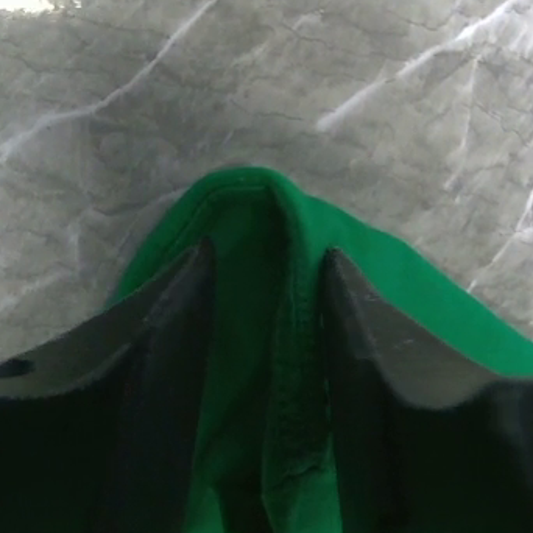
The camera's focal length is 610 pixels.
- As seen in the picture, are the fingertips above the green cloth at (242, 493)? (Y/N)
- Y
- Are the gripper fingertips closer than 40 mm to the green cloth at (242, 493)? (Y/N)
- N
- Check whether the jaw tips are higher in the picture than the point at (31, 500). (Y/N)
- Y
